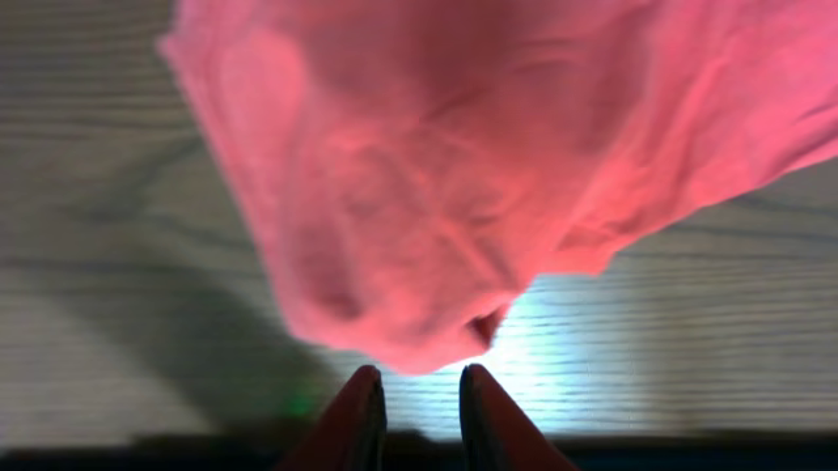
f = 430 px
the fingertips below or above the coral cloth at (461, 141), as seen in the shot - Below.
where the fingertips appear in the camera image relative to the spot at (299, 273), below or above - Below.
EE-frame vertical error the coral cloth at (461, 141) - 23 millimetres up.
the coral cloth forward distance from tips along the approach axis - 132 millimetres.
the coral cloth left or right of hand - Right.
